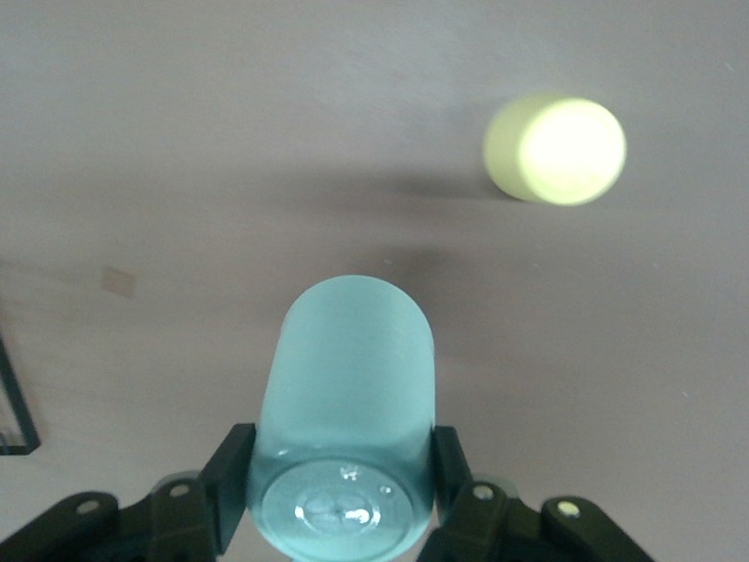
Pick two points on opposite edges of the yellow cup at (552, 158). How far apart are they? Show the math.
Physical span ~ 5.9 cm
Opposite edges: (548, 203), (560, 95)
Span in pixels = sqrt((560 - 548)**2 + (203 - 95)**2) = 109 px
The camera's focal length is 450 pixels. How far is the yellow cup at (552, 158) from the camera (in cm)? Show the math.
Depth = focal length * physical span / span in pixels = 450 * 5.9 / 109 = 24.4 cm
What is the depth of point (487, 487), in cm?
11.4
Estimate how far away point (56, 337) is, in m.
0.42
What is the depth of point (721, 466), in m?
0.39
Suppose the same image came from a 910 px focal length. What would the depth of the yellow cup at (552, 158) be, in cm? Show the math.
Depth = focal length * physical span / span in pixels = 910 * 5.9 / 109 = 49.3 cm
